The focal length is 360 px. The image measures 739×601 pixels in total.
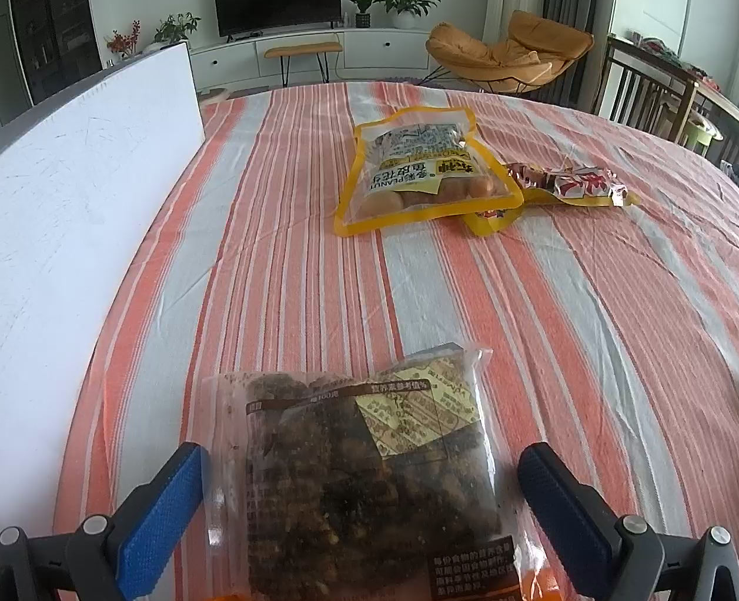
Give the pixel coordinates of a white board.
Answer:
[11, 267]

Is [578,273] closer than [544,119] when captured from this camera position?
Yes

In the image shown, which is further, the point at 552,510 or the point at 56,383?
the point at 56,383

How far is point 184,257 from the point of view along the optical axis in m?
0.17

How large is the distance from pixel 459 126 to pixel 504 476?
204 millimetres

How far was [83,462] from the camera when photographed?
0.310ft

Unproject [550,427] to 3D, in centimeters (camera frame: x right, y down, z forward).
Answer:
(6.4, 4.3, 11.0)

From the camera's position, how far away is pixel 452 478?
0.08 metres

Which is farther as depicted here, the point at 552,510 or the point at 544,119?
the point at 544,119

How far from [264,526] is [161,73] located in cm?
26.2

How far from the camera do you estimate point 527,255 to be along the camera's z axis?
171 millimetres

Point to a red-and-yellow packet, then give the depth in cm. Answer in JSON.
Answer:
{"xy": [569, 185], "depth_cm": 18.9}

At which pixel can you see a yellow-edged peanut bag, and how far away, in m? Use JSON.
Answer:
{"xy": [420, 170], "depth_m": 0.179}

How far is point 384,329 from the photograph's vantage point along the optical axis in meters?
0.14

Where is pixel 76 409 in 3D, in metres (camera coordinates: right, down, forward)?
(-0.122, 0.041, 0.109)

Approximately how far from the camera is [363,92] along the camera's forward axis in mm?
341

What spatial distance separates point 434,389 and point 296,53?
238.7 cm

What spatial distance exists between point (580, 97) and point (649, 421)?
2.48 metres

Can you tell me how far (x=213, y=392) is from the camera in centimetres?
11.8

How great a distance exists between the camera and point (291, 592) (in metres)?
0.06
